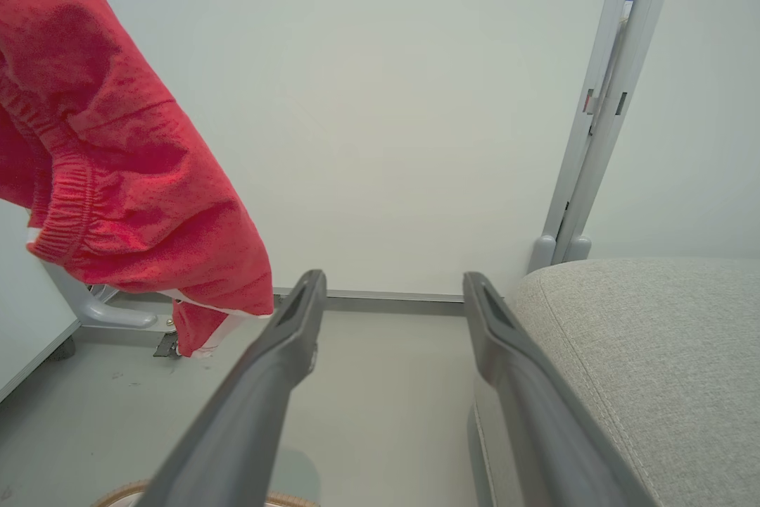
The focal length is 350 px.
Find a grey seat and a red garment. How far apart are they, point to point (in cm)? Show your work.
Grey seat: at (683, 340), depth ≈ 28.4 cm
Red garment: at (89, 152), depth ≈ 17.7 cm
Difference in the image plane ≈ 43.0 cm
Depth difference = 28.4 - 17.7 = 10.7 cm
Total distance = sqrt(difference in the image plane^2 + depth difference^2) = sqrt(43.0^2 + 10.7^2) = 44.3 cm
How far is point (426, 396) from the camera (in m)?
0.644
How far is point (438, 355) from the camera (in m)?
0.727
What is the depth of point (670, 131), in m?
0.565
